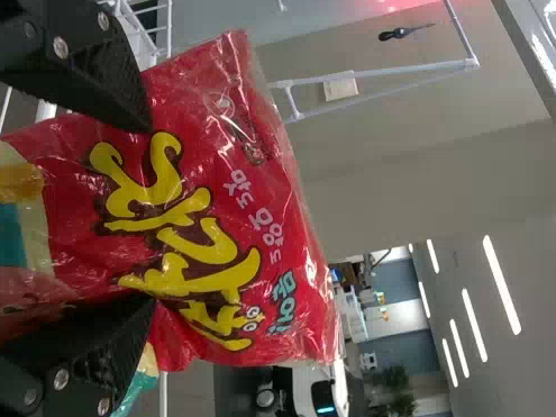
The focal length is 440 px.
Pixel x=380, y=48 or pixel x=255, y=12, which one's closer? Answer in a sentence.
In the depth comparison of pixel x=255, y=12 and pixel x=380, y=48, the closer one is pixel x=380, y=48.

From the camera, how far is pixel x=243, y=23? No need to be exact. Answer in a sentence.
In camera coordinates, pixel x=243, y=23 has a depth of 2.0 metres.

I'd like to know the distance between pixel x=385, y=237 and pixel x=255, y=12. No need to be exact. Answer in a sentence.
The Euclidean distance from pixel x=385, y=237 to pixel x=255, y=12 measures 1.2 metres.

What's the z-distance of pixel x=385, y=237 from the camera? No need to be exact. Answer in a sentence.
The z-distance from the camera to pixel x=385, y=237 is 2.0 metres.

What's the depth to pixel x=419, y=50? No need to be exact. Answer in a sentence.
Seen from the camera, pixel x=419, y=50 lies at a depth of 1.6 metres.

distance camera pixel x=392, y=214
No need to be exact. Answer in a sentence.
From the viewpoint of this photo, pixel x=392, y=214 is 1.8 metres away.

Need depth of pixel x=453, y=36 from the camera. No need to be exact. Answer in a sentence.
Along the camera's viewing axis, pixel x=453, y=36 is 1.6 metres out.

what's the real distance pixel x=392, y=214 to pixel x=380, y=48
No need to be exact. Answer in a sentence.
Measured in 3D, the distance from pixel x=392, y=214 to pixel x=380, y=48 is 0.6 metres.

